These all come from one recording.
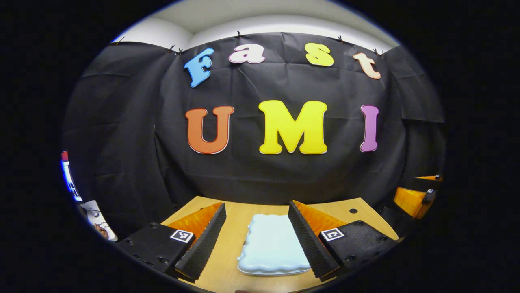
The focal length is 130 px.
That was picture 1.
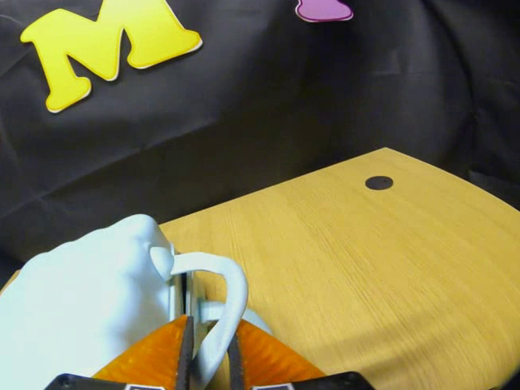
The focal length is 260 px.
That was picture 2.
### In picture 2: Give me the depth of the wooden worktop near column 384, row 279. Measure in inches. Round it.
Around 10 inches.

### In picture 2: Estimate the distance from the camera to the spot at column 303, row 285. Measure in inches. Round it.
Roughly 11 inches from the viewpoint.

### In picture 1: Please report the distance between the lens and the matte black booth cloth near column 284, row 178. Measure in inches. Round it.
It's roughly 24 inches from the lens.

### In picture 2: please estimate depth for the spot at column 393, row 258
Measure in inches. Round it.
Its depth is about 11 inches.

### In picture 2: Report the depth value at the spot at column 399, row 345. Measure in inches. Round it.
7 inches, roughly.

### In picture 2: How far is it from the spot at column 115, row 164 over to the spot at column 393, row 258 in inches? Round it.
~19 inches

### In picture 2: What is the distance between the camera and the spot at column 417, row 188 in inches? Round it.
The depth is 16 inches.

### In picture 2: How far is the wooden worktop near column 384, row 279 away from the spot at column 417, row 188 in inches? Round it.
Straight line: 9 inches.

